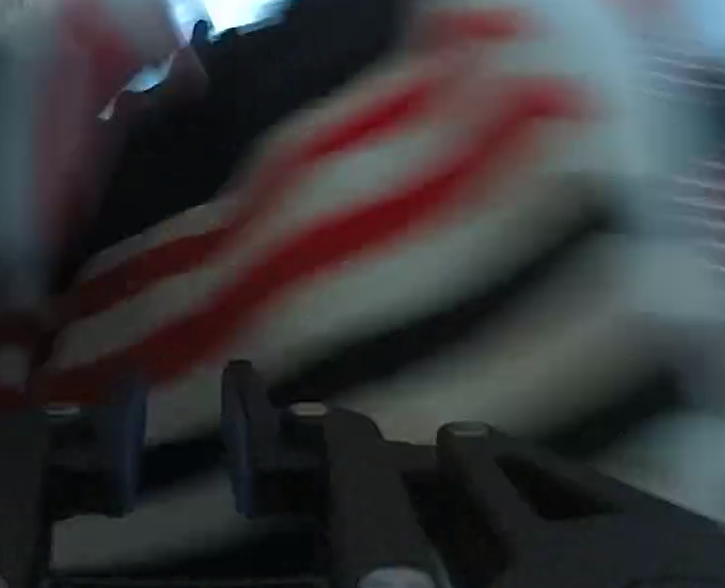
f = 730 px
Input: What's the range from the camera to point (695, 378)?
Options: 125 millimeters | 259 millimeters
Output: 125 millimeters
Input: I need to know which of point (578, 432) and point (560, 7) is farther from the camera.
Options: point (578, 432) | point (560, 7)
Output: point (560, 7)
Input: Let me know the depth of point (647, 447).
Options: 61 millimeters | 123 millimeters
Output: 123 millimeters
